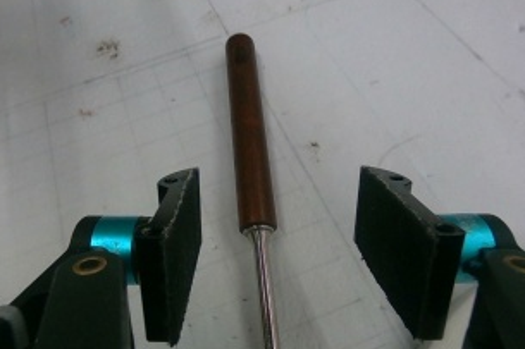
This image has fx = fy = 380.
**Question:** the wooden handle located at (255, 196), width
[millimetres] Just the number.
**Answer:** 16

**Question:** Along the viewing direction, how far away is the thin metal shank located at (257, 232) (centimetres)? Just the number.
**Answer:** 16

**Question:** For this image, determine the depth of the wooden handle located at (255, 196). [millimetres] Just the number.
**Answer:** 169

